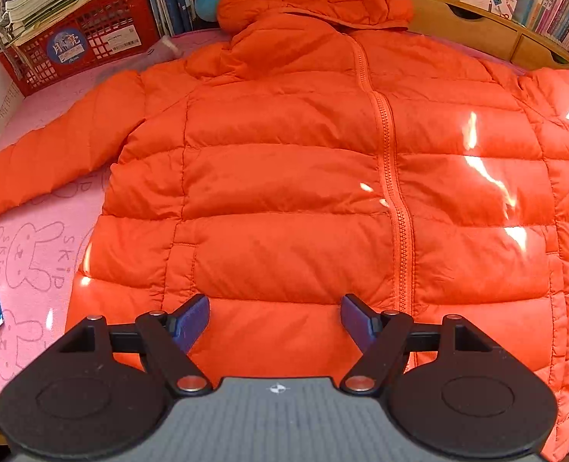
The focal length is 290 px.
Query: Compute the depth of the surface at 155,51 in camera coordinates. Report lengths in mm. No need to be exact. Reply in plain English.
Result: 297mm from the camera.
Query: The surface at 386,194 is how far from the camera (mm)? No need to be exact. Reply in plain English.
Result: 194mm or so.
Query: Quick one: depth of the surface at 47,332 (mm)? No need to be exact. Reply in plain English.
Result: Depth: 177mm.
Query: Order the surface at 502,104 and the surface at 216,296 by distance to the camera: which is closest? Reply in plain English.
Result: The surface at 216,296, by the look of it.
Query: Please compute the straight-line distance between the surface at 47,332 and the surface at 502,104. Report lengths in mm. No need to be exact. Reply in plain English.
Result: Close to 513mm.
